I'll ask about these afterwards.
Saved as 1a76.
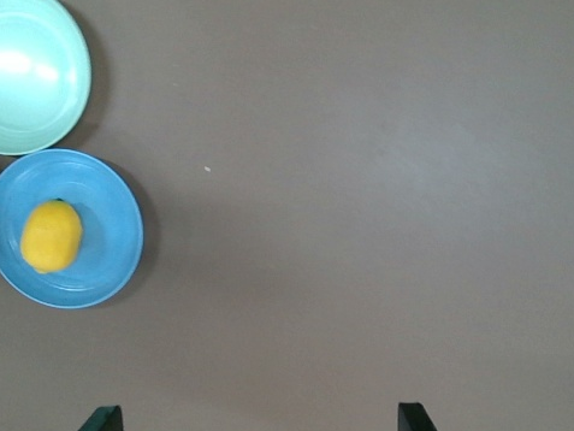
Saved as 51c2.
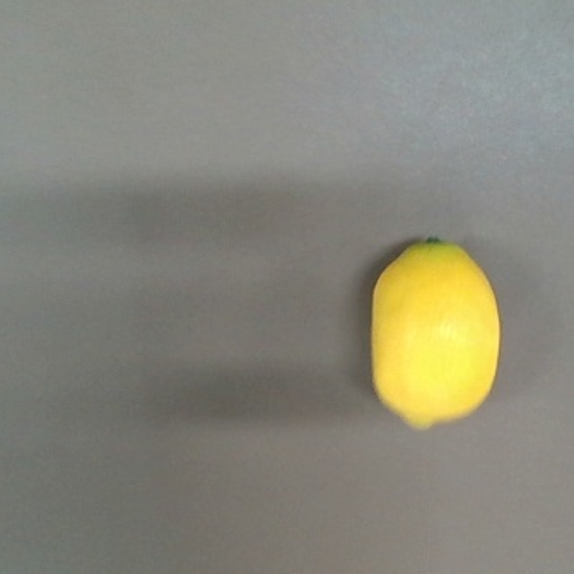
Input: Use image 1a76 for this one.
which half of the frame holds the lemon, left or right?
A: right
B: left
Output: B
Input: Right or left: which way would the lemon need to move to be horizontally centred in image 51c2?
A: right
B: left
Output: B
